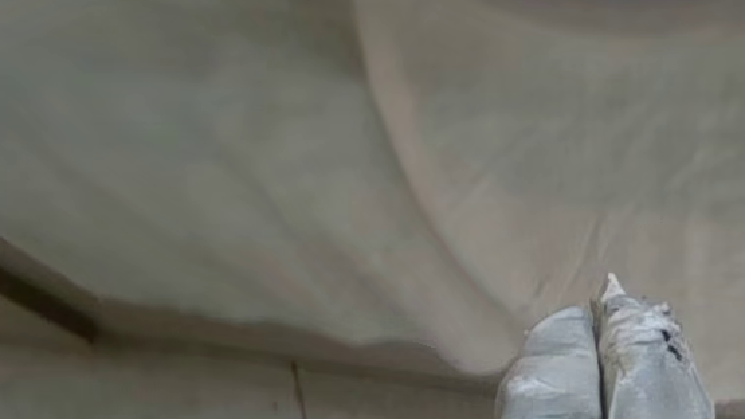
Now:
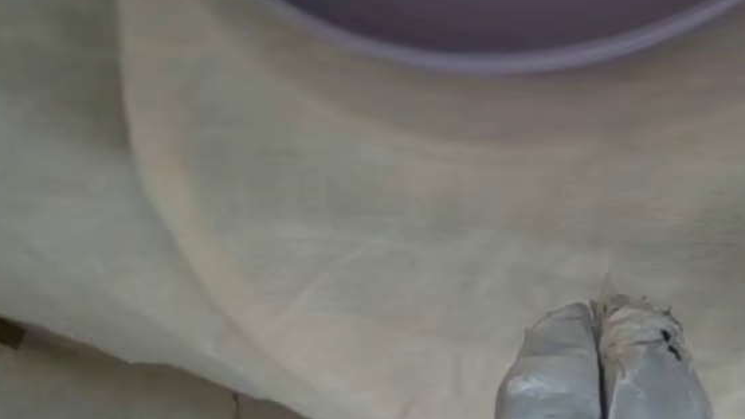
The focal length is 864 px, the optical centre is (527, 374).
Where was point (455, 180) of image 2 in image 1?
[620, 66]
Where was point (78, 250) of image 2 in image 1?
[298, 169]
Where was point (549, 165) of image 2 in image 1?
[689, 47]
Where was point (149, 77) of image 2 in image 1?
[376, 17]
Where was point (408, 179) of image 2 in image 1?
[583, 69]
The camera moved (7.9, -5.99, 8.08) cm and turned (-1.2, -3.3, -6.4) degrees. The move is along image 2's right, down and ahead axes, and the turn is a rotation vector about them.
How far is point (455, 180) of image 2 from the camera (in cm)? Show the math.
Same point in image 1: (620, 66)
Lens distortion: small
Without the rotation = (620, 66) rotated by (1.2, 3.3, 6.4) degrees = (707, 58)
Parallax in x = 707 - 455 = 252 px
Pixels from centre = 707 - 527 = 180 px
Depth = (focal length · move right - pixels from centre · move ahead) / parallax = (864 · 7.9 - 180 · 8.08) / 252 = (6825.6 - 1454.4) / 252 = 5371.2 / 252 = 21.3 cm
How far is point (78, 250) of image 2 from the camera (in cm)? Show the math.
Same point in image 1: (298, 169)
Lens distortion: small
Without the rotation = (298, 169) rotated by (1.2, 3.3, 6.4) degrees = (374, 131)
Parallax in x = 374 - 78 = 296 px
Pixels from centre = 374 - 527 = -153 px
Depth = (focal length · move right - pixels from centre · move ahead) / parallax = (864 · 7.9 - (-153) · 8.08) / 296 = (6825.6 - (-1236.24)) / 296 = 8061.84 / 296 = 27.2 cm
